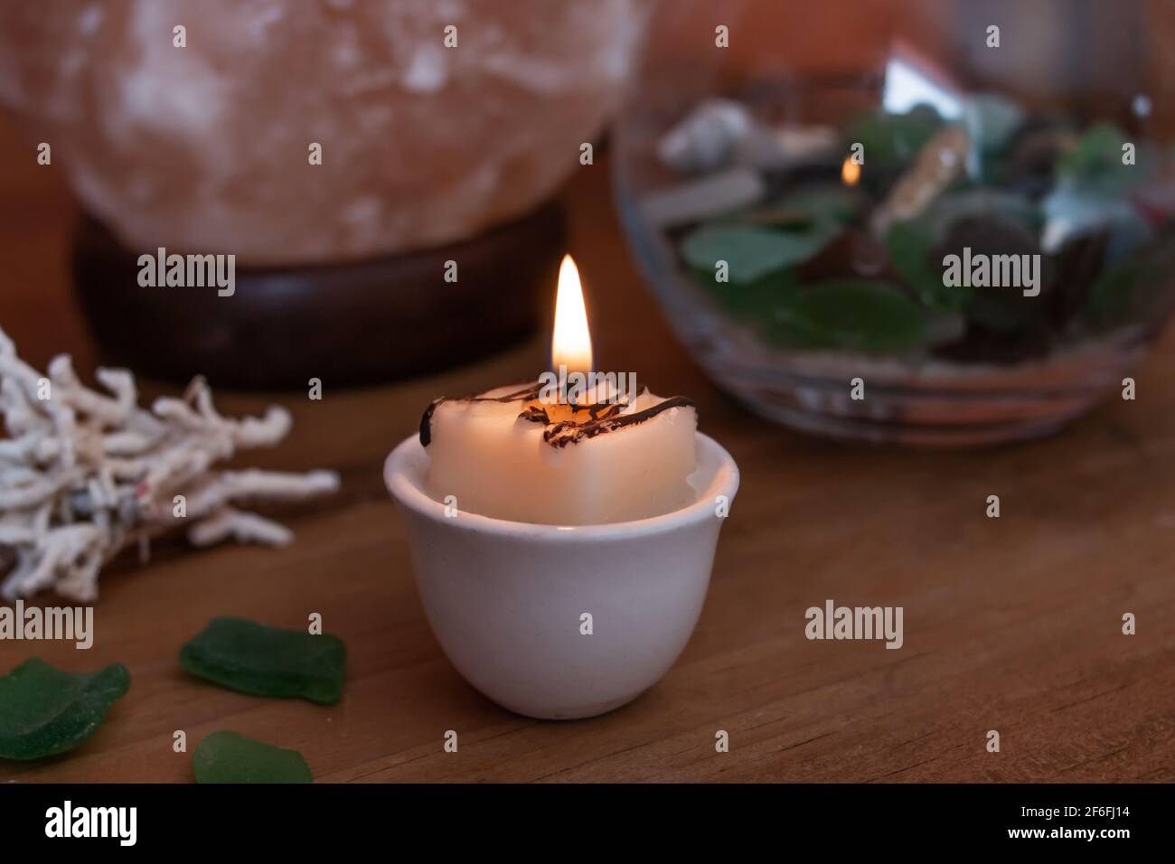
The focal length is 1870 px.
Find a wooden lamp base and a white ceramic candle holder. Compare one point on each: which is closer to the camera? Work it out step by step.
Wooden lamp base: at (324, 309), depth ≈ 50.0 cm
White ceramic candle holder: at (557, 586), depth ≈ 32.5 cm
Depths: 32.5 < 50.0
Closer: white ceramic candle holder
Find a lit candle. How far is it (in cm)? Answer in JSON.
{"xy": [563, 438], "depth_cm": 31.9}
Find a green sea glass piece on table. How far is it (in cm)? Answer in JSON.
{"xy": [267, 660], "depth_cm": 36.2}
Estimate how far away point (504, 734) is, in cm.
34.4
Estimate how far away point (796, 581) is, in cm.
40.5
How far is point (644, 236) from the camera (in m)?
0.493
